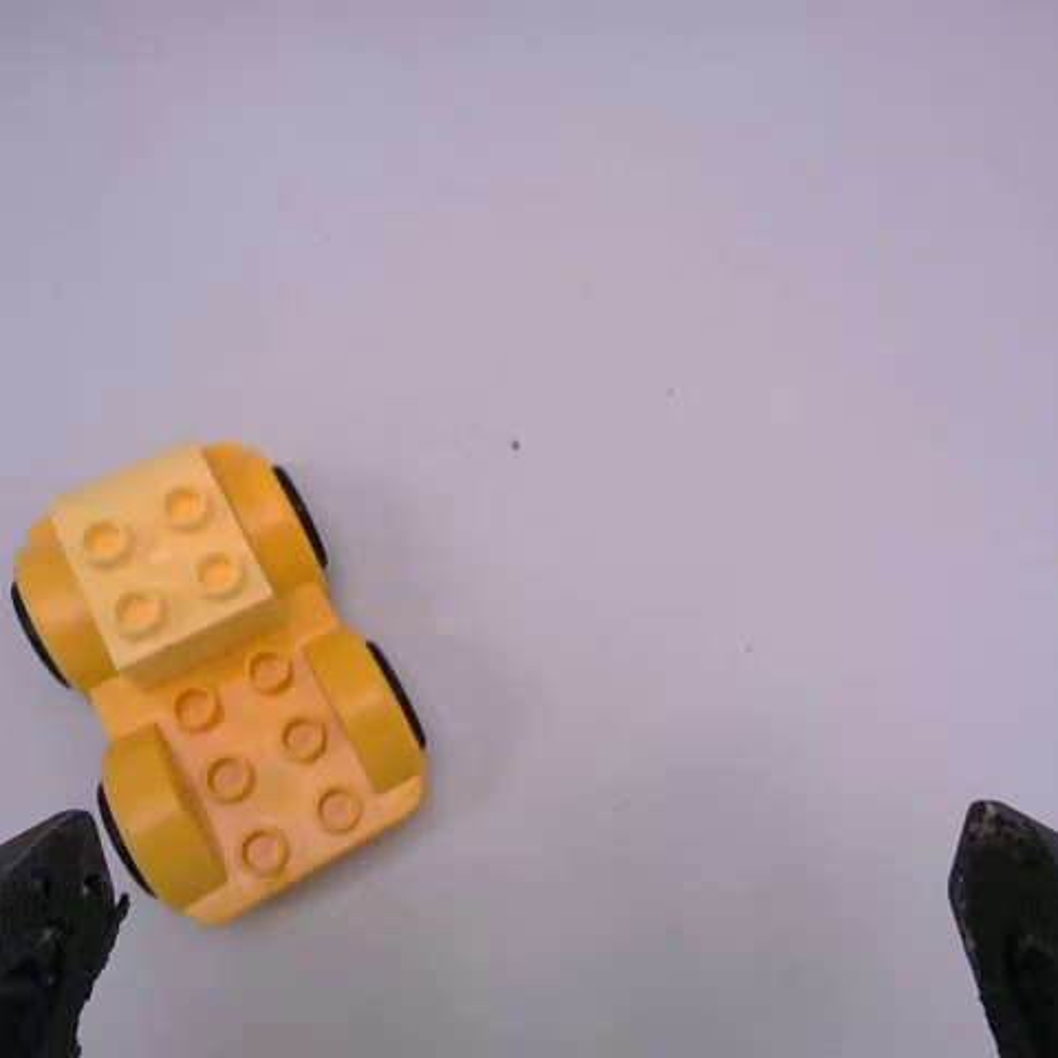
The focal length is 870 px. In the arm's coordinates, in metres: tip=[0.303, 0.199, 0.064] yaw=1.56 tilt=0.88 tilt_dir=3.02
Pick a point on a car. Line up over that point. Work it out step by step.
Car: pixel (241, 706)
Where the gripper would land: (473, 890)
Error right in the picture ≈ -0.049 m
Error up in the picture ≈ 0.033 m
Picture right, in the arm's axes = (cos(yaw), sin(yaw)) = (cos(1.56), sin(1.56)) = (0.011, 1.000)
Picture up, in the arm's axes = (-sin(yaw), cos(yaw)) = (-1.000, 0.011)
Move = error right × picture right + error up × picture up = -0.049 × (0.011, 1.000) + 0.033 × (-1.000, 0.011) = (-0.034, -0.049) m
Target = tip + move = (0.303, 0.199) + (-0.034, -0.049) = (0.269, 0.150) m
Distance to move = √((-0.034)² + (-0.049)²) = 0.060 m
Lined up before the move (within 0.02 m)? 0.060 ≥ 0.02, so no
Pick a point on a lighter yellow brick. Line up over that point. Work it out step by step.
Lighter yellow brick: pixel (164, 558)
Where the gripper would land: (473, 890)
Error right in the picture ≈ -0.064 m
Error up in the picture ≈ 0.058 m
Picture right, in the arm's axes = (cos(yaw), sin(yaw)) = (cos(1.56), sin(1.56)) = (0.011, 1.000)
Picture up, in the arm's axes = (-sin(yaw), cos(yaw)) = (-1.000, 0.011)
Move = error right × picture right + error up × picture up = -0.064 × (0.011, 1.000) + 0.058 × (-1.000, 0.011) = (-0.059, -0.063) m
Target = tip + move = (0.303, 0.199) + (-0.059, -0.063) = (0.244, 0.136) m
Distance to move = √((-0.059)² + (-0.063)²) = 0.086 m
Lined up before the move (within 0.02 m)? 0.086 ≥ 0.02, so no
